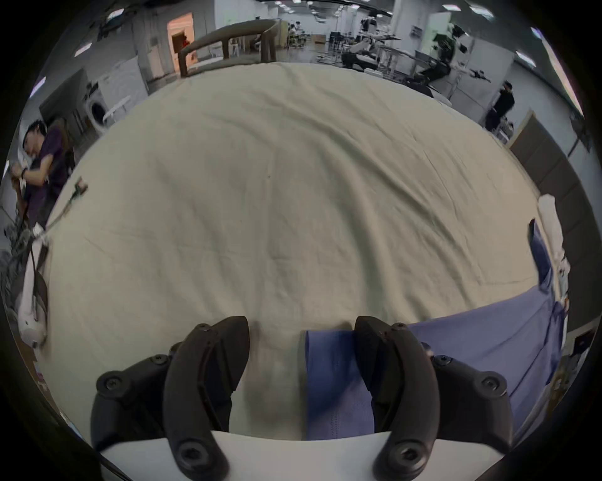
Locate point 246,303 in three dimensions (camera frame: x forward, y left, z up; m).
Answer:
(0.097, 0.032, -0.037)

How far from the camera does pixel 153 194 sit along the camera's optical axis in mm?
127

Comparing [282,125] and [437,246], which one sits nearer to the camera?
[437,246]

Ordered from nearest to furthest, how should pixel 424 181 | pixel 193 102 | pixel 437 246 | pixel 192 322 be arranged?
pixel 192 322, pixel 437 246, pixel 424 181, pixel 193 102

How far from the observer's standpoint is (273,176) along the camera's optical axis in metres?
0.136

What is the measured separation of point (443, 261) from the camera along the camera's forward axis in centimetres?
11.7

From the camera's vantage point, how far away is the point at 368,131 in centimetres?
17.8

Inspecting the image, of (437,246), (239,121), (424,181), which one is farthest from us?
(239,121)

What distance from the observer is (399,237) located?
120 millimetres

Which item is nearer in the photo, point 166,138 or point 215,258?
point 215,258

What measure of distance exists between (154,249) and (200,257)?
4.6 centimetres

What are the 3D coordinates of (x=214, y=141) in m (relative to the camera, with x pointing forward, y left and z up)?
(0.157, 0.093, 0.107)

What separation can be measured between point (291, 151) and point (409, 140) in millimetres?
165

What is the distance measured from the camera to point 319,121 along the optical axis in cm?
17.8

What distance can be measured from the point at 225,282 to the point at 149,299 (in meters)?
0.064

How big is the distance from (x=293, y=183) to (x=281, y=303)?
0.289 feet

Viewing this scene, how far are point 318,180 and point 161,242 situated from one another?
5.22 inches

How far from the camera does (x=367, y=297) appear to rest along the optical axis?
4.13 inches

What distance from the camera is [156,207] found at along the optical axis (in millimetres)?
121

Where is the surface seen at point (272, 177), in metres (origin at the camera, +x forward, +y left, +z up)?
(0.136, 0.023, 0.051)

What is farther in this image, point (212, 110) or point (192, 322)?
point (212, 110)

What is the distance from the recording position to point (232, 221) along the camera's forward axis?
0.386 ft

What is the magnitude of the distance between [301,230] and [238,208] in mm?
49
